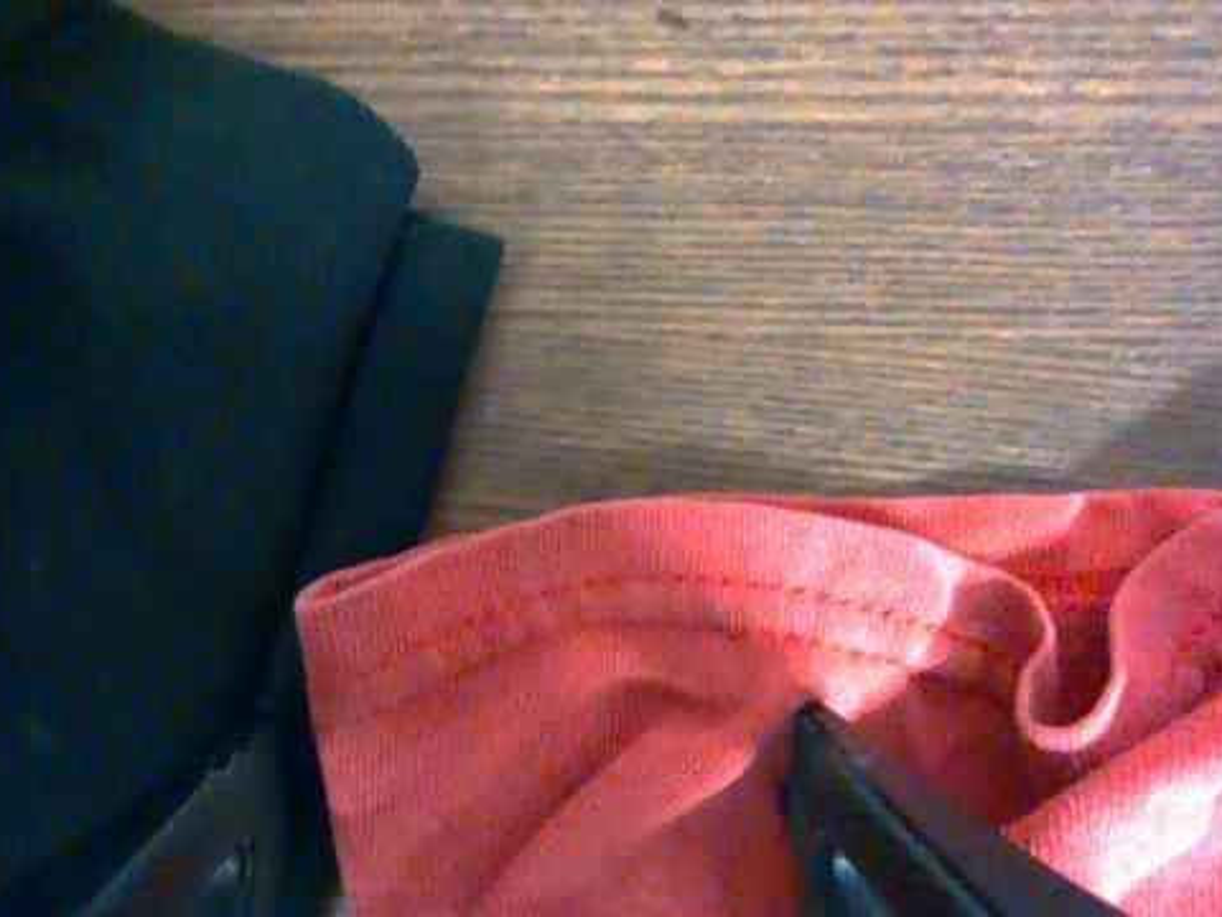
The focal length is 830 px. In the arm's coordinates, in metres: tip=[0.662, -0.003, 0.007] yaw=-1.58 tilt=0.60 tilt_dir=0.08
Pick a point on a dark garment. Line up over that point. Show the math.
Dark garment: at (108, 309)
Going straight down, the gripper lands at: (533, 752)
Error right in the image ≈ -0.049 m
Error up in the image ≈ 0.051 m
Image right, in the arm's axes = (cos(yaw), sin(yaw)) = (cos(-1.58), sin(-1.58)) = (-0.009, -1.000)
Image up, in the arm's axes = (-sin(yaw), cos(yaw)) = (1.000, -0.009)
Move = error right · image right + error up · image up = -0.049 · (-0.009, -1.000) + 0.051 · (1.000, -0.009) = (0.051, 0.049) m
Target = tip + move = (0.662, -0.003) + (0.051, 0.049) = (0.713, 0.046) m
Distance to move = √(0.051² + 0.049²) = 0.071 m
Lined up to begin with (within 0.02 m)? 0.071 ≥ 0.02, so no
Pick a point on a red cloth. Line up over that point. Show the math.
Red cloth: at (1085, 645)
Going straight down, the gripper lands at: (533, 752)
Error right in the image ≈ 0.066 m
Error up in the image ≈ 0.012 m
Image right, in the arm's axes = (cos(yaw), sin(yaw)) = (cos(-1.58), sin(-1.58)) = (-0.009, -1.000)
Image up, in the arm's axes = (-sin(yaw), cos(yaw)) = (1.000, -0.009)
Move = error right · image right + error up · image up = 0.066 · (-0.009, -1.000) + 0.012 · (1.000, -0.009) = (0.011, -0.066) m
Target = tip + move = (0.662, -0.003) + (0.011, -0.066) = (0.673, -0.069) m
Distance to move = √(0.011² + (-0.066)²) = 0.067 m
Lined up to begin with (within 0.02 m)? 0.067 ≥ 0.02, so no
